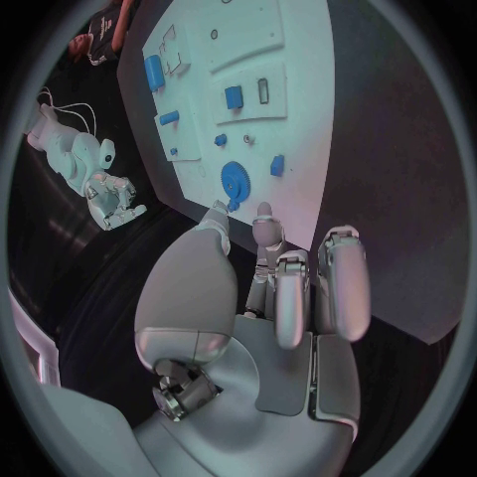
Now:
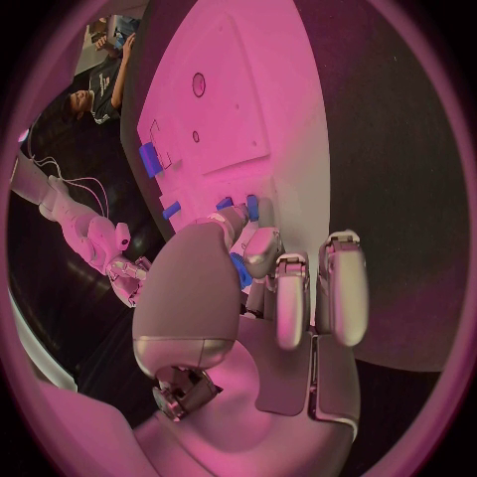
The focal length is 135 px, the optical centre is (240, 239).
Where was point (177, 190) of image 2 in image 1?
[178, 99]
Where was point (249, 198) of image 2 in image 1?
[261, 83]
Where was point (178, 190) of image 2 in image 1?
[179, 99]
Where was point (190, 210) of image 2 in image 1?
[189, 119]
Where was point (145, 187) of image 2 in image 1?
[138, 119]
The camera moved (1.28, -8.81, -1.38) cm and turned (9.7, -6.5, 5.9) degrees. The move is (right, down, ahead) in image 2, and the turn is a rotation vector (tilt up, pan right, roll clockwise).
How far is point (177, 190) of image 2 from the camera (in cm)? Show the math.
Match in image 1: (178, 99)
Lens distortion: too large to triangulate
Depth: about 25.3 cm
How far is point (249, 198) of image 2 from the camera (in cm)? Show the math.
Match in image 1: (261, 83)
Lens distortion: too large to triangulate
Depth: about 14.1 cm
